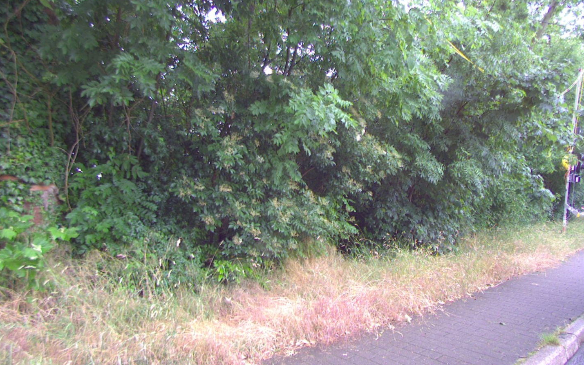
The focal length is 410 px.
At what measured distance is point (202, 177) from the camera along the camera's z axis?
15.4 ft

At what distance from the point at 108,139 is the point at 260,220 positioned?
1935 millimetres

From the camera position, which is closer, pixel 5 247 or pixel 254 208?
pixel 5 247

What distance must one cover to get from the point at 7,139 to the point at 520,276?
8108 mm

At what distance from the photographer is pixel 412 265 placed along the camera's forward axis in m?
6.18

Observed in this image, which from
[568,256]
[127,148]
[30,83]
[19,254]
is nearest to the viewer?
[19,254]

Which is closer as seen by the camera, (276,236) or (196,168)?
(196,168)

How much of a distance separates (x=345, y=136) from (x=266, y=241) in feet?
6.42

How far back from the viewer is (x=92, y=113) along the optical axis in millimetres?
3961

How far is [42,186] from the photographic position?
13.0 ft

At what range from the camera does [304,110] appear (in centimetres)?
371

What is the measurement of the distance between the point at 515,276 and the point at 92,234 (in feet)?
23.0

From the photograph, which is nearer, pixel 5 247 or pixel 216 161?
pixel 5 247

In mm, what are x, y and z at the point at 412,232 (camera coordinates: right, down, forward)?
(2563, 1021, 8676)

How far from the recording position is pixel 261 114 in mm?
4559

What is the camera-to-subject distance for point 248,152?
486cm

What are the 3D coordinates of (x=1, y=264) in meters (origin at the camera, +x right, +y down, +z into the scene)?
(-2.28, 0.62, 3.08)

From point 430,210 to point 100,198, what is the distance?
6.94m

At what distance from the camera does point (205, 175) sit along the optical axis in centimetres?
484

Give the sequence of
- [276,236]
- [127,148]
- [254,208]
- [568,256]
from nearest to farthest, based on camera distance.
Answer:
[127,148] → [254,208] → [276,236] → [568,256]

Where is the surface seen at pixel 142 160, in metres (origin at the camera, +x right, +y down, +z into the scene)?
(-1.75, -0.25, 4.69)

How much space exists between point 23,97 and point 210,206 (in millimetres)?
2150

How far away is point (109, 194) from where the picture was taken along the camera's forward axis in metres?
4.27
